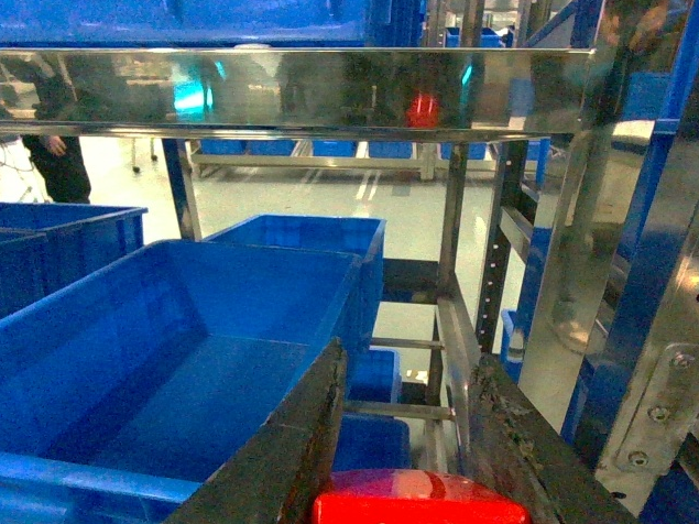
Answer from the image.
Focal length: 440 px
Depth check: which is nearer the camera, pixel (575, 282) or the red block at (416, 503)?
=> red block at (416, 503)
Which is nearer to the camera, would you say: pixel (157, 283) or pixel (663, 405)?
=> pixel (663, 405)
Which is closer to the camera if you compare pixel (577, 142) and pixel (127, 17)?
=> pixel (577, 142)
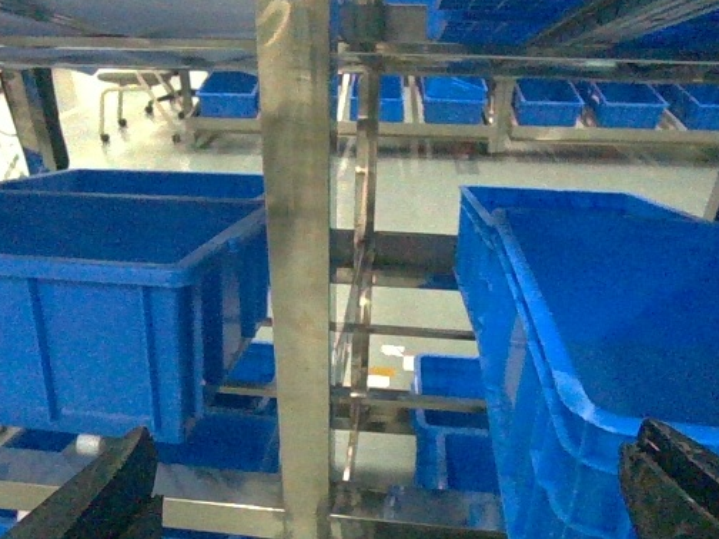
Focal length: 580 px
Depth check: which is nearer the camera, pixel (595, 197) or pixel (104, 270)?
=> pixel (104, 270)
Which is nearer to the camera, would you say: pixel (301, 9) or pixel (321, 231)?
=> pixel (301, 9)
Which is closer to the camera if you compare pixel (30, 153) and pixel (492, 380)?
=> pixel (492, 380)
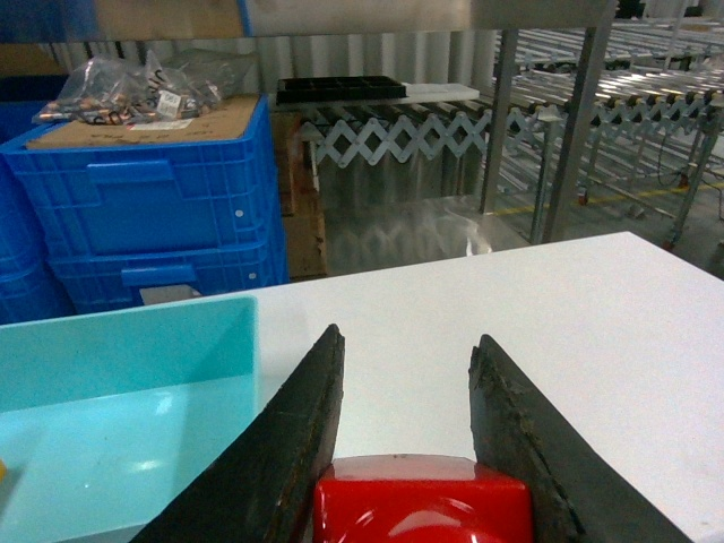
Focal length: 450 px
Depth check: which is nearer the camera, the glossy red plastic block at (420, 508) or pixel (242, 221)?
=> glossy red plastic block at (420, 508)
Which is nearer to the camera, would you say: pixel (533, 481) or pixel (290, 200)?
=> pixel (533, 481)
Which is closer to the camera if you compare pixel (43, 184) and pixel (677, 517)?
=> pixel (677, 517)
